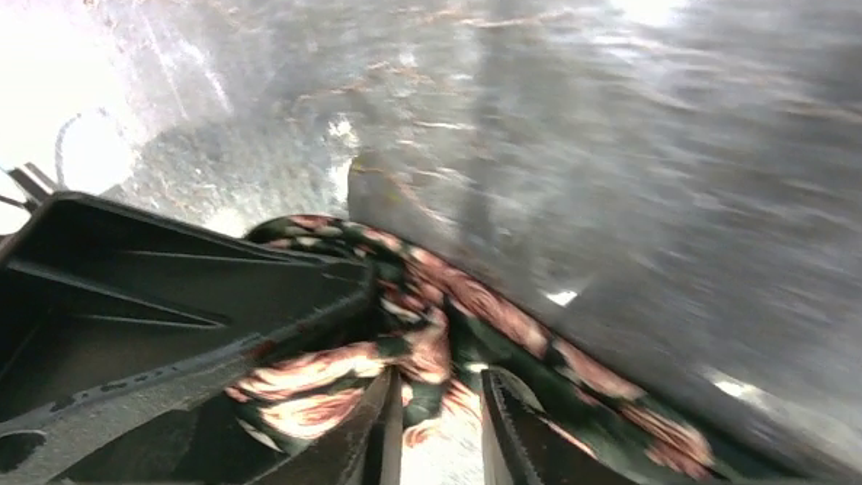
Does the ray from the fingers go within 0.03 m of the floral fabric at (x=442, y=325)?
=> Yes.
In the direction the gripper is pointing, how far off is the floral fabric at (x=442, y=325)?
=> 0.4 in or so.
